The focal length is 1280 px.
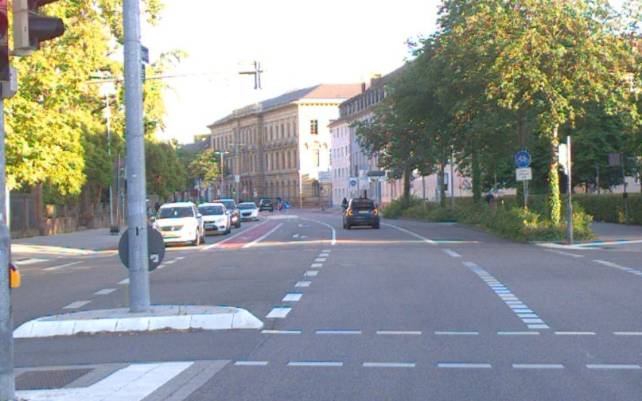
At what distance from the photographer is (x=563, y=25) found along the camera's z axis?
1827 inches

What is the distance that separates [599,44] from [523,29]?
4121 mm

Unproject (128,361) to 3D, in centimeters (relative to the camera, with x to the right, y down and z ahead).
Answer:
(-185, 148, 1265)

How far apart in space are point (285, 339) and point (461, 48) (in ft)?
96.5

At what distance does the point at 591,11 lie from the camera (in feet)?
137

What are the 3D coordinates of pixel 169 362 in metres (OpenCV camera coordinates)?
(-1.40, 1.44, 12.14)

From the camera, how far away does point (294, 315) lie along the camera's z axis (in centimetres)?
1730

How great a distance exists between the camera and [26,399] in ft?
33.3

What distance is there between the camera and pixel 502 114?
51743mm

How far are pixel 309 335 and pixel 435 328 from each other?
170 cm

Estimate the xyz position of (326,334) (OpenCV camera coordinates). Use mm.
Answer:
(72, 1456, 14739)

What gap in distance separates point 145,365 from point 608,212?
50.0 m

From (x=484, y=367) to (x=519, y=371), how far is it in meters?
0.45

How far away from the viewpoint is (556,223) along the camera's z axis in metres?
43.5

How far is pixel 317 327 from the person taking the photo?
51.4 feet

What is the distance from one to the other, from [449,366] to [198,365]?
2327 millimetres

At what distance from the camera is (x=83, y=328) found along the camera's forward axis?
15.7 m

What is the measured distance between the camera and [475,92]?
1799 inches
